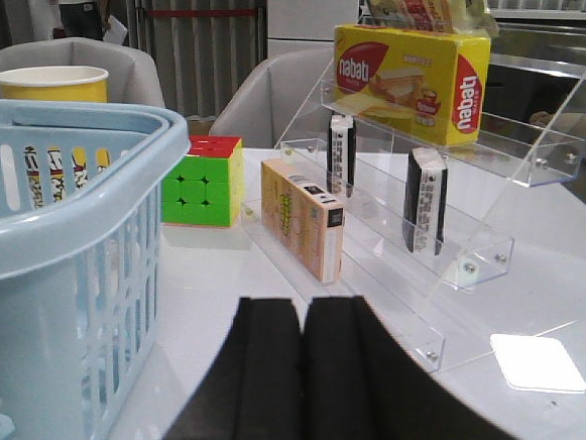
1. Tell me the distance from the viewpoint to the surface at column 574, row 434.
34.0 cm
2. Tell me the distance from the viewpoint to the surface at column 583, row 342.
42.7 cm
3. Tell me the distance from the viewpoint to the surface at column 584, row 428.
34.4 cm
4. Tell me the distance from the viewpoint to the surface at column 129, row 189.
24.3 cm
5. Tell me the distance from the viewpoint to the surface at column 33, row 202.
39.8 cm
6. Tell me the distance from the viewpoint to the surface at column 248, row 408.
7.8 cm
